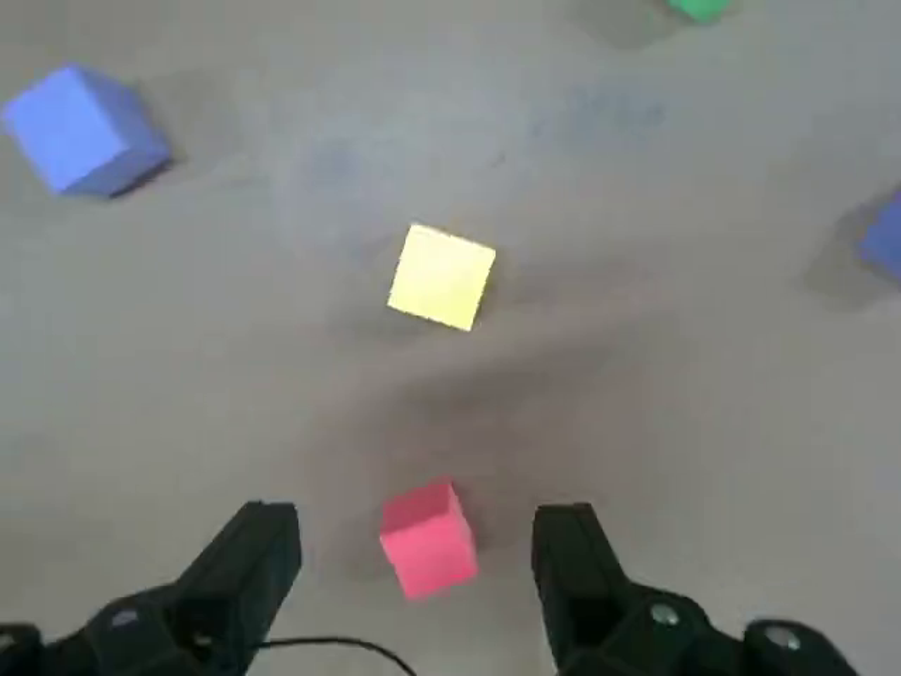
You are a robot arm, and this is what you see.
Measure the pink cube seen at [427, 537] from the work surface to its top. It's 63 millimeters tall.
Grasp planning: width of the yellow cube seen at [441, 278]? Close to 63 millimeters.
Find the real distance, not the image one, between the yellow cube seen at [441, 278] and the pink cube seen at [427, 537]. I'd say 202 millimeters.
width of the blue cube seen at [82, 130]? Around 89 millimeters, I'd say.
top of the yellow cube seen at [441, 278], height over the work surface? It reaches 58 millimeters.
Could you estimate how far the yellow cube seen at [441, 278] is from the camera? 387 millimeters.
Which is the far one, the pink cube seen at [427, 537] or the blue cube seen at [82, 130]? The pink cube is the farther one.
